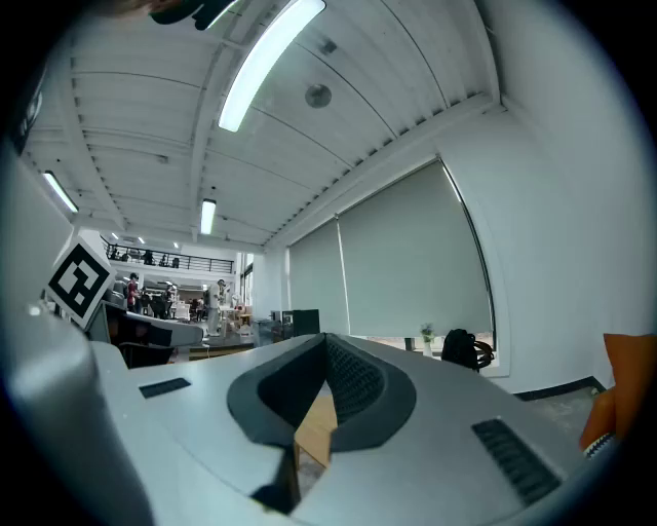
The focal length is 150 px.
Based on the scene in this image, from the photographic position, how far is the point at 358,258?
2.168 m

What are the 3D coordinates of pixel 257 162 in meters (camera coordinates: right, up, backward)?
(-0.922, 1.237, -1.697)

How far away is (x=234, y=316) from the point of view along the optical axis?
14.358 feet

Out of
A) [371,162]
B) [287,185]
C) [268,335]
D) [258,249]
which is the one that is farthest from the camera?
[258,249]

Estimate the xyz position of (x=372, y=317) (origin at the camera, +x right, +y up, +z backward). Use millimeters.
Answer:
(553, -754, -1881)

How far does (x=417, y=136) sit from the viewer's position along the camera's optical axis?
1.342 m

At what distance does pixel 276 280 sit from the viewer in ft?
11.958

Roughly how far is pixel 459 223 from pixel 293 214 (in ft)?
9.003

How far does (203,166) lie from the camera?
4.984 feet

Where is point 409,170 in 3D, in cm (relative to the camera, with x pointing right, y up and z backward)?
(97.7, 109.1, -161.9)

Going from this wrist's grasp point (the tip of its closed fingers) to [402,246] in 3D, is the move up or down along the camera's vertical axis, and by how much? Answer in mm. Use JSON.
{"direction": "up", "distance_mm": 208}

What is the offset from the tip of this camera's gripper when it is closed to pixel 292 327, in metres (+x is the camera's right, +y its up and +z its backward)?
(-0.464, -0.813, -1.746)

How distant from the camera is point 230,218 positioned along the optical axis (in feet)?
9.083

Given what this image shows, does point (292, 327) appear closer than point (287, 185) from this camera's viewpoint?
Yes

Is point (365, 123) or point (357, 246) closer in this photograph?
point (365, 123)

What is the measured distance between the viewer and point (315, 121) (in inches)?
51.40

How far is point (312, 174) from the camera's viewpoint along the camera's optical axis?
81.07 inches

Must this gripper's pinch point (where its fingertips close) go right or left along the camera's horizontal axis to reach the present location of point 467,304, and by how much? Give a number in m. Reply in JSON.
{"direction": "right", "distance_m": 1.306}

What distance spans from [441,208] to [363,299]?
1.454 m

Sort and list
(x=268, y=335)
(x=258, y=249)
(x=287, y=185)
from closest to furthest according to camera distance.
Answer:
(x=287, y=185), (x=268, y=335), (x=258, y=249)

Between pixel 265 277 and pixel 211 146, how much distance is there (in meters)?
3.479

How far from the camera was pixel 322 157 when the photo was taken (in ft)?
5.904

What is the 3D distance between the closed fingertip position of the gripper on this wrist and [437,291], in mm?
1699

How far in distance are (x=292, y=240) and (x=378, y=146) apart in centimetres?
258.6

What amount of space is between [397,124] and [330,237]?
1919 mm

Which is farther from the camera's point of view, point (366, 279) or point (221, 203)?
point (221, 203)

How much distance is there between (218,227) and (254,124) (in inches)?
101.13
